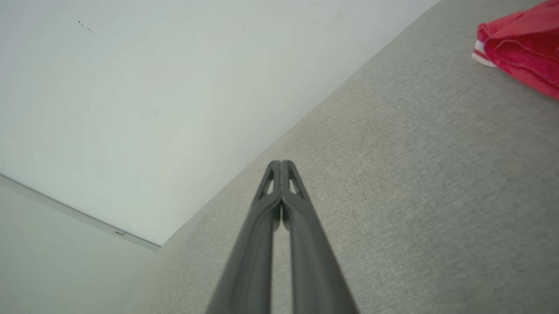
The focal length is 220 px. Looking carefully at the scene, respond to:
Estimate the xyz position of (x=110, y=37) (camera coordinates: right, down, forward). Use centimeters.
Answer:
(-42.3, -29.4, 52.0)

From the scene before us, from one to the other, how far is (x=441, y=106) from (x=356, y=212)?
0.13m

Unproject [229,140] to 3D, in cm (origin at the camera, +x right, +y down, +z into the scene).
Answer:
(-15.5, -4.5, 68.1)

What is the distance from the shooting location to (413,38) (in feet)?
1.05

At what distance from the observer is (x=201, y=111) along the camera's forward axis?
62.8 cm

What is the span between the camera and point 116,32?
0.51 meters

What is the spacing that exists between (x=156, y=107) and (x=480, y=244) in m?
0.72

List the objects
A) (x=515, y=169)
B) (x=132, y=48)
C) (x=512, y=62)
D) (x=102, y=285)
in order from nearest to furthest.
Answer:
(x=515, y=169) → (x=512, y=62) → (x=132, y=48) → (x=102, y=285)

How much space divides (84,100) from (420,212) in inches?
32.98

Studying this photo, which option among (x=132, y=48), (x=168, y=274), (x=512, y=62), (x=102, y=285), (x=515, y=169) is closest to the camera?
(x=515, y=169)

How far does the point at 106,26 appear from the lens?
506 millimetres

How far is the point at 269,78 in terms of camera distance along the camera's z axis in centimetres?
57.8

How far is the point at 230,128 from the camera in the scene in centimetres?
65.8

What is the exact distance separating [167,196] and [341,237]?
79.7 cm

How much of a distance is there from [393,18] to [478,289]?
0.58 meters

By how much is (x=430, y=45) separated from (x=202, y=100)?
1.757ft

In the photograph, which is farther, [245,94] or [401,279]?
[245,94]

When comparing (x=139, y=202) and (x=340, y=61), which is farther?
(x=139, y=202)

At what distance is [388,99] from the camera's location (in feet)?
0.88

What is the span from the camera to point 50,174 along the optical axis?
76.1cm

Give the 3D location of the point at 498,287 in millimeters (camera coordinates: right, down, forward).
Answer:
(123, 75, 112)

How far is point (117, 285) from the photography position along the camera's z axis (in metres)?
0.84

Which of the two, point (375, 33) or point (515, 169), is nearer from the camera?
point (515, 169)
